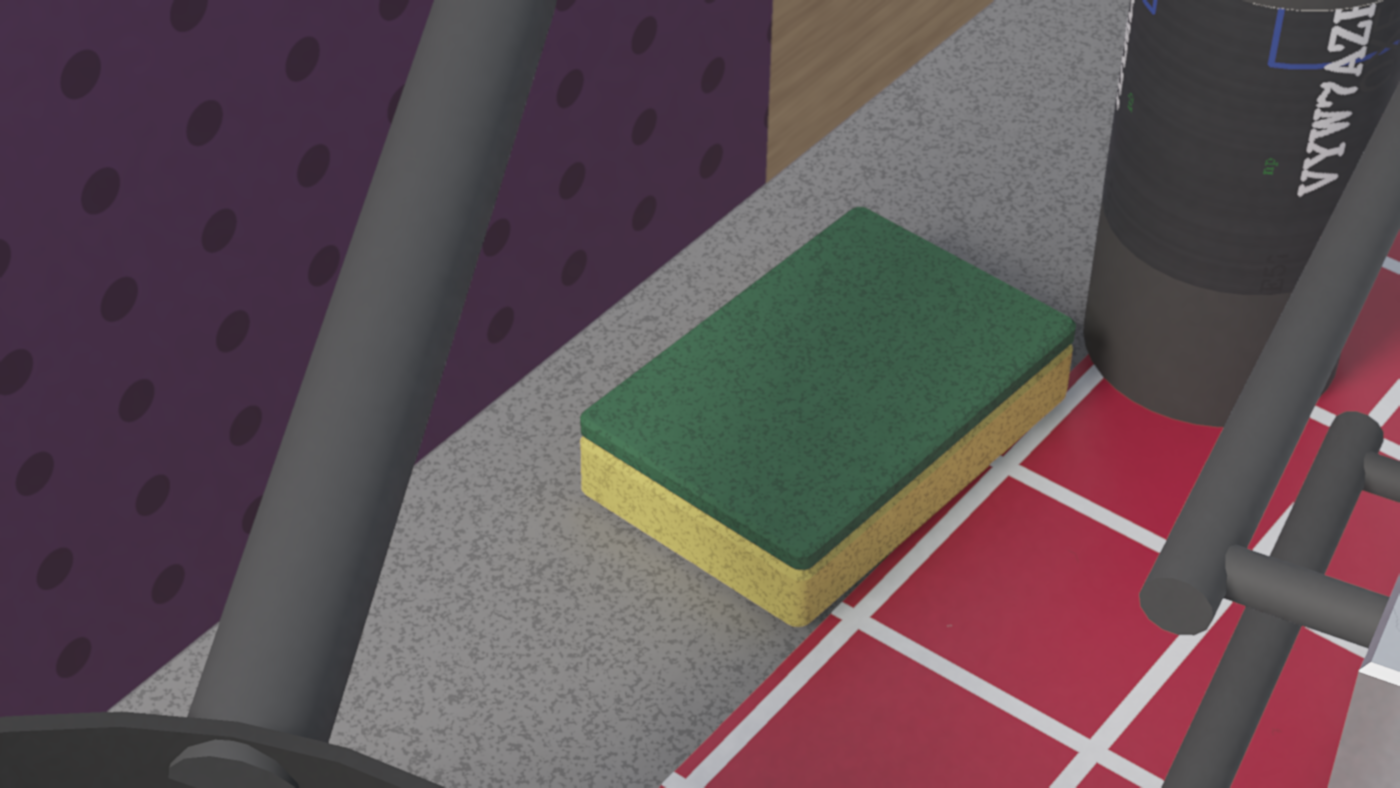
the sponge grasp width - 2.7in
